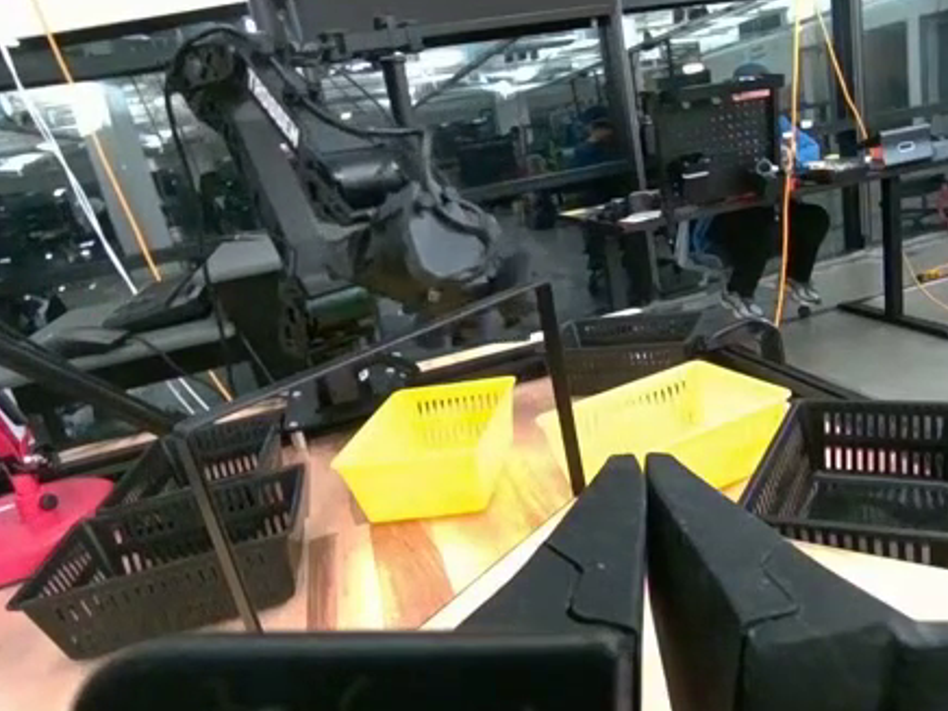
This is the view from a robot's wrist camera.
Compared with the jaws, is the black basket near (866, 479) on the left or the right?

right

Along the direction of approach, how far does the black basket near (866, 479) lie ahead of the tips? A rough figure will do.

13 in

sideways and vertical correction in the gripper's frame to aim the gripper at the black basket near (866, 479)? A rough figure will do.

right by 7 in and down by 7 in

